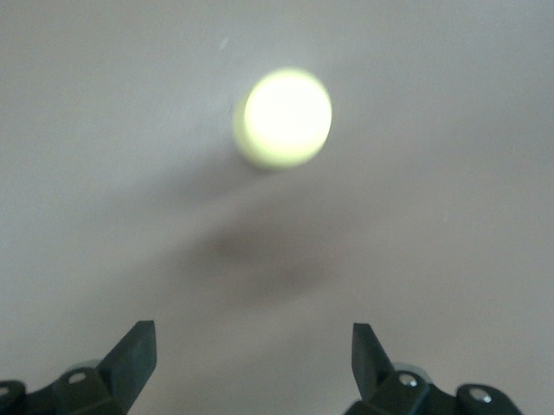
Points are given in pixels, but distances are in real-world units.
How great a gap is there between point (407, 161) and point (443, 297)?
0.497 feet

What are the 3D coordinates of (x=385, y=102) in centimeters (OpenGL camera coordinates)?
(9.7, 9.7, -30.4)

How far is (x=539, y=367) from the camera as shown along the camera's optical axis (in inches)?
15.00

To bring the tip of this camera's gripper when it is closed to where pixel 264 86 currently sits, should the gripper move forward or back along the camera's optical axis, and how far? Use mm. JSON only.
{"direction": "forward", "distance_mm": 44}

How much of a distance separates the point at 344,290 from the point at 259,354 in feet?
0.36

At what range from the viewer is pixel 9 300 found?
30.0cm

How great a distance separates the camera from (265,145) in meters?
0.22

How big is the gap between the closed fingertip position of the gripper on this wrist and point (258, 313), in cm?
17.1

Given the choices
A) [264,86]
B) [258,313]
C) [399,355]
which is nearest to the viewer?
[264,86]

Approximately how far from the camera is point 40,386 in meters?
0.32

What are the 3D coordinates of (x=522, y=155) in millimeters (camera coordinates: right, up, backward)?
(241, 53, -329)

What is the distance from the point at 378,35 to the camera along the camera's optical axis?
0.957 feet

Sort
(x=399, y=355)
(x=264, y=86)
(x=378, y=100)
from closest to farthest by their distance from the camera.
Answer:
(x=264, y=86), (x=378, y=100), (x=399, y=355)

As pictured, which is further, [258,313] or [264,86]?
[258,313]

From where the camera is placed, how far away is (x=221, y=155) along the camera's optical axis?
29.6cm

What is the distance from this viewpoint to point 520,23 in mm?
304

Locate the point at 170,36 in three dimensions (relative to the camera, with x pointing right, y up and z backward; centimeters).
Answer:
(-8.9, 14.2, -27.4)

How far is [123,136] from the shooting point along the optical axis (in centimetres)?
28.4

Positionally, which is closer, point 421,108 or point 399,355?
point 421,108

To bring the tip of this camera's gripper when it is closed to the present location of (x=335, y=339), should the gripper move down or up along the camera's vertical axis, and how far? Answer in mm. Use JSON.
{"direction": "down", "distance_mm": 75}

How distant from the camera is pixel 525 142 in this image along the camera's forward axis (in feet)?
1.07

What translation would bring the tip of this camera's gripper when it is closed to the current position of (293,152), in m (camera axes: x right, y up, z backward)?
(0.020, 0.097, -0.060)

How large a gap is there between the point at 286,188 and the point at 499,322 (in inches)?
10.98

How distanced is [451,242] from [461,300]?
0.07 metres

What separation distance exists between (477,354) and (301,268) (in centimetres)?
22.8

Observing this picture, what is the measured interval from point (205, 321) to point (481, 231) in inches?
11.49
